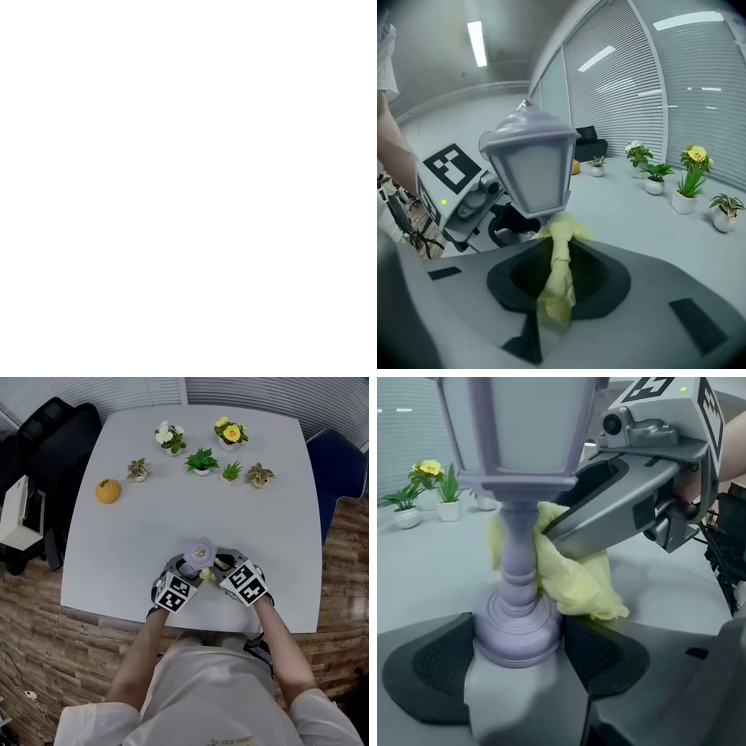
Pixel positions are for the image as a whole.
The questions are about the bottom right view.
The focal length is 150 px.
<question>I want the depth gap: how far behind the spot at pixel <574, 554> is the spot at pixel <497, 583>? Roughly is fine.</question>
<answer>The spot at pixel <497, 583> is farther by 6 centimetres.</answer>
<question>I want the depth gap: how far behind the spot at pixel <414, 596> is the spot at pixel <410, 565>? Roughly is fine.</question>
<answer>The spot at pixel <410, 565> is farther by 3 centimetres.</answer>
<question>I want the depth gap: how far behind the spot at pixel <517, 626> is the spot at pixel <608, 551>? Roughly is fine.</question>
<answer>The spot at pixel <608, 551> is farther by 17 centimetres.</answer>
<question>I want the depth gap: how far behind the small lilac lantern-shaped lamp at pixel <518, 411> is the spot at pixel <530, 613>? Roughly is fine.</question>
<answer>The spot at pixel <530, 613> is farther by 6 centimetres.</answer>
